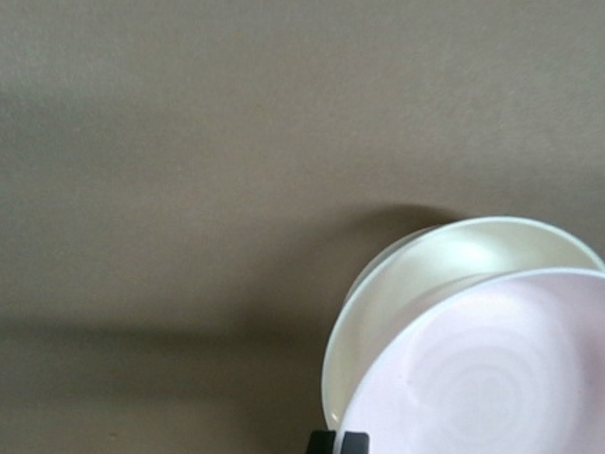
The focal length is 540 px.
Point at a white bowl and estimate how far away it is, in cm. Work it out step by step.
Pixel: (432, 264)
Opposite edges: (325, 358), (552, 227)
Size in the image = sqrt((552 - 325)**2 + (358 - 227)**2) = 262 px
True size ~ 10.2 cm
Depth = focal length * true size / size in the image = 540 * 10.2 / 262 = 21.0 cm
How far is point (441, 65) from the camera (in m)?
0.21
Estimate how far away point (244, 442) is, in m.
0.23
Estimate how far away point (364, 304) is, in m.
0.21
